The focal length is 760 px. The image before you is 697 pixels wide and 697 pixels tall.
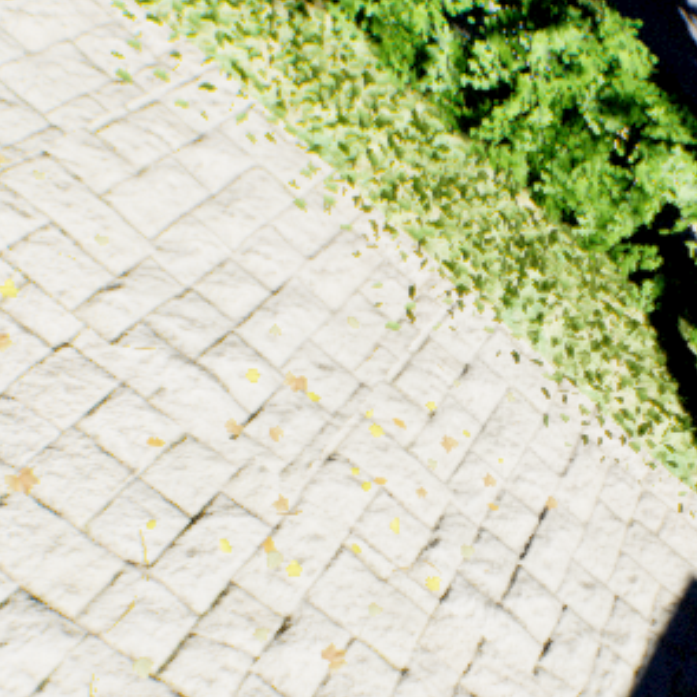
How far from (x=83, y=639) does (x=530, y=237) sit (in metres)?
5.05

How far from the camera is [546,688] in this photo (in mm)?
4653

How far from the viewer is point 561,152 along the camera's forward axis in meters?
7.90

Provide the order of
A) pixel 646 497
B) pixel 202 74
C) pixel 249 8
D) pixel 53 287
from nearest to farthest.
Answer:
1. pixel 53 287
2. pixel 646 497
3. pixel 202 74
4. pixel 249 8

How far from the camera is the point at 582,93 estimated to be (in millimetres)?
6709

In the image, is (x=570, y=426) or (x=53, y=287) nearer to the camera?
(x=53, y=287)

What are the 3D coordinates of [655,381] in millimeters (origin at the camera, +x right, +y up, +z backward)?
(2939, -304, -6852)

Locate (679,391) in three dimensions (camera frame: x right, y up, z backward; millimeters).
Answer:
(3212, -397, -6905)

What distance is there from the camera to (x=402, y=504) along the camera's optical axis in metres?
5.01

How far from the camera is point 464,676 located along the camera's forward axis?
4.49 meters

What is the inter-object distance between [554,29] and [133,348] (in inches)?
172

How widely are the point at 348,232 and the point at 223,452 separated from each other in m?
2.22

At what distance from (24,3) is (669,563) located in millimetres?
6172

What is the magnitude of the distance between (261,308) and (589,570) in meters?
3.03

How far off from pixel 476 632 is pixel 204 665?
1725 millimetres

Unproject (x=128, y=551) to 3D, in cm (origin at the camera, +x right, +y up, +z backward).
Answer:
(-113, -110, -420)

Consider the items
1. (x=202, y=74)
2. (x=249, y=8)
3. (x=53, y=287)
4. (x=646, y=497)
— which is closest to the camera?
(x=53, y=287)

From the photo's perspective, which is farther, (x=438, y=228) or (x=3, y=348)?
(x=438, y=228)

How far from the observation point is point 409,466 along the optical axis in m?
5.20

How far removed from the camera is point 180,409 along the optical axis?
15.7 ft

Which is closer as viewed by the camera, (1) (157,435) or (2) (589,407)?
(1) (157,435)

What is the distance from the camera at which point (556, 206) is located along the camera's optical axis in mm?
7264

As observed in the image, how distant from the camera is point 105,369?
4735 mm
